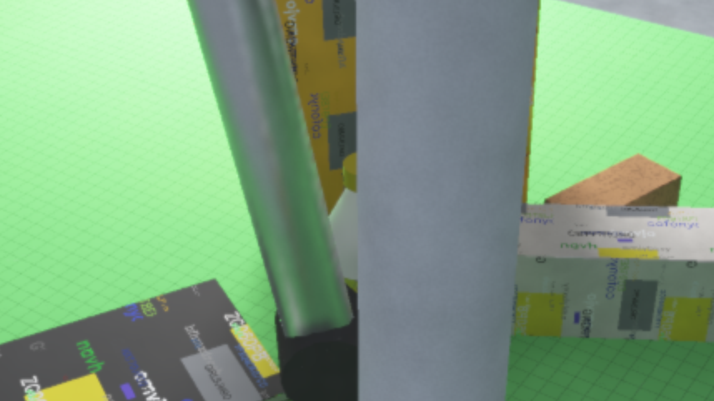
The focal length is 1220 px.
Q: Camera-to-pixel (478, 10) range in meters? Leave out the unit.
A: 0.251
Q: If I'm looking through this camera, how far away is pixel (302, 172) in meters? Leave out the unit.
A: 0.627
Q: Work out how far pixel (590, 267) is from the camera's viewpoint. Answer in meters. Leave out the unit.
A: 0.842
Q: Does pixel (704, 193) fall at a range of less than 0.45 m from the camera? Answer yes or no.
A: No.
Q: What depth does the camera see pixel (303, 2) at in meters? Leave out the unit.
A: 0.860
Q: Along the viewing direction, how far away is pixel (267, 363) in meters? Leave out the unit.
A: 0.847
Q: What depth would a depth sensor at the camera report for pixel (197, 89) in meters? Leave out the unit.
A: 1.211
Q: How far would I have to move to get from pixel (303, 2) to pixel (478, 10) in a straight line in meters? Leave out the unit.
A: 0.621
